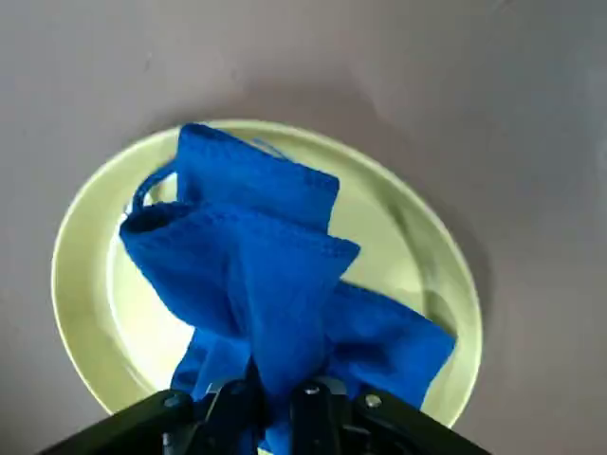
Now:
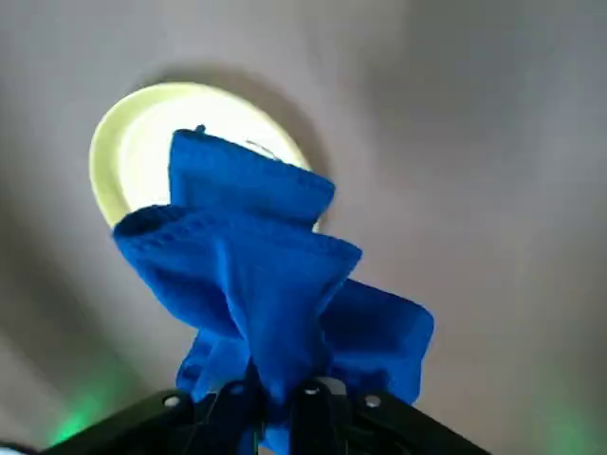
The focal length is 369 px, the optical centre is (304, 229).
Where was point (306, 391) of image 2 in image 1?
on the gripper
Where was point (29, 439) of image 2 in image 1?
out of view
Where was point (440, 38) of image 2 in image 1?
out of view
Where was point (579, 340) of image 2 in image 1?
out of view
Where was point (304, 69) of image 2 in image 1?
[423, 46]
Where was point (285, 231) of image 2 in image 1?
moved
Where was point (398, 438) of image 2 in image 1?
on the gripper
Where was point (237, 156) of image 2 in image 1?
moved
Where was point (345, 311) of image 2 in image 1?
moved
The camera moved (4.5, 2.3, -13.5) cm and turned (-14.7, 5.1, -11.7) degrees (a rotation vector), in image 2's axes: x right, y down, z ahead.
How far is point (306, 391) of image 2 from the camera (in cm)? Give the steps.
Match in image 1: it moves with the camera, so can't triangulate
Estimated depth ~ 10.7 cm
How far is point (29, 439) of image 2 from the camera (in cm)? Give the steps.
Match in image 1: out of view, so can't triangulate
Estimated depth ~ 66.1 cm
